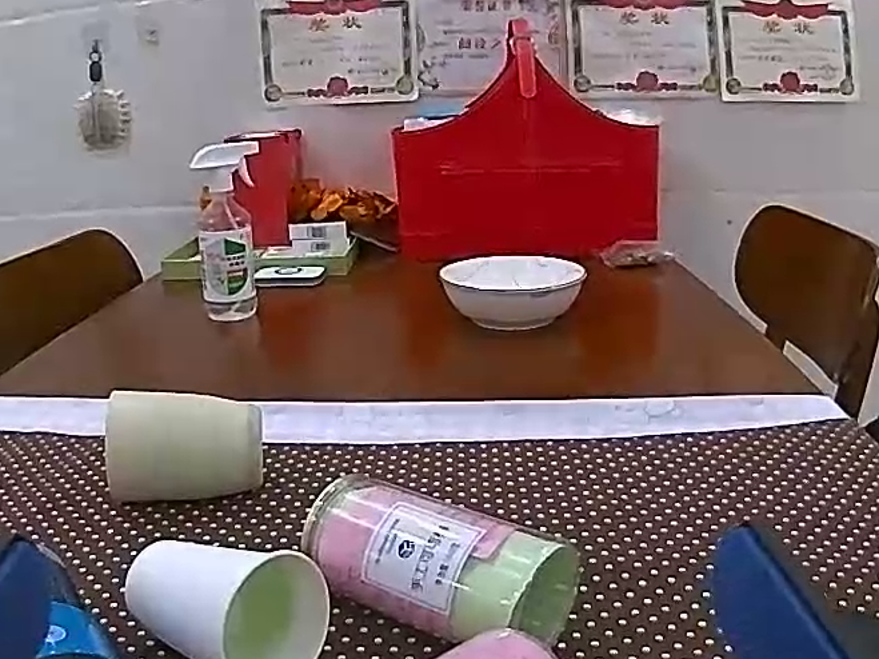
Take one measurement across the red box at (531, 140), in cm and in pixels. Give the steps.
True size ≈ 42.3 cm
Edges: (391, 142), (660, 140)
Size in the image = √((660 − 391)² + (142 − 140)²) = 269 px
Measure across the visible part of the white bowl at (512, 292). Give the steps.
True size ≈ 15.1 cm
Edges: (444, 294), (579, 294)
Size in the image = 579 − 444 = 135 px
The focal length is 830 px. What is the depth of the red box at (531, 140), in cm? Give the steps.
Depth = focal length × true size ÷ size in the image = 830 × 42.3 ÷ 269 = 130.5 cm
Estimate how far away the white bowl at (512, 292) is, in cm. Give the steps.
Depth = focal length × true size ÷ size in the image = 830 × 15.1 ÷ 135 = 92.8 cm
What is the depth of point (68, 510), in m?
0.547
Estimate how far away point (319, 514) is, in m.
0.429
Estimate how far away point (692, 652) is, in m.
0.372
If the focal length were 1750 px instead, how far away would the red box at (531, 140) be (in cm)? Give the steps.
Depth = focal length × true size ÷ size in the image = 1750 × 42.3 ÷ 269 = 275.2 cm
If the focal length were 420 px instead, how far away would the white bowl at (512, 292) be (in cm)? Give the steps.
Depth = focal length × true size ÷ size in the image = 420 × 15.1 ÷ 135 = 47.0 cm
